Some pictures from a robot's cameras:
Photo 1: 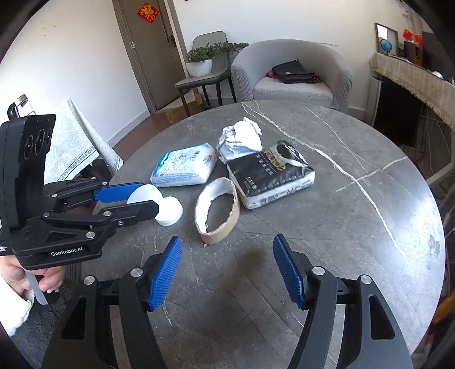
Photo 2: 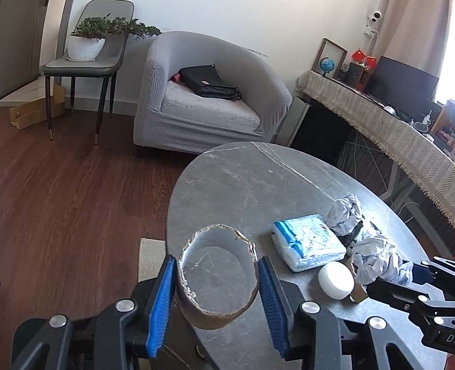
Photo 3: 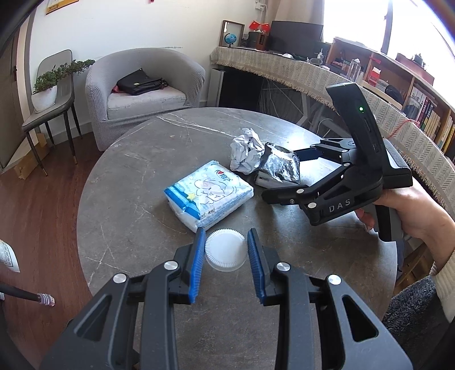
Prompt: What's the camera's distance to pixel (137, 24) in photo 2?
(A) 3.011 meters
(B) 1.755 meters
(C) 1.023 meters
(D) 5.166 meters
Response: (C)

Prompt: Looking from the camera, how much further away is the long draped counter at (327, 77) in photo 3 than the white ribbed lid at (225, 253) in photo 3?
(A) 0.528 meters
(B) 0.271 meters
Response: (A)

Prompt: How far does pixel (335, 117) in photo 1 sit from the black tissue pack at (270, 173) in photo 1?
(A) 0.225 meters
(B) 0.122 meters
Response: (A)

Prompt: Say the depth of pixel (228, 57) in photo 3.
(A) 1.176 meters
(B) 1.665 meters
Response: (A)

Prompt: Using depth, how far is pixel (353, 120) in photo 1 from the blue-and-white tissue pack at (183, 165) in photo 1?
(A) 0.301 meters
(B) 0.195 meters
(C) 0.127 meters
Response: (A)

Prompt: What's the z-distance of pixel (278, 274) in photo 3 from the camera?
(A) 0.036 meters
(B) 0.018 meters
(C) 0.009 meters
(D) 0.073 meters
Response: (D)

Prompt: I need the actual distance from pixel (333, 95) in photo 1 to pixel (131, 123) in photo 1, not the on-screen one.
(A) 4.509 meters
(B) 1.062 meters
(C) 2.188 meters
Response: (C)

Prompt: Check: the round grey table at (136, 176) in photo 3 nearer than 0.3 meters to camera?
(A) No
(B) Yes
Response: (B)

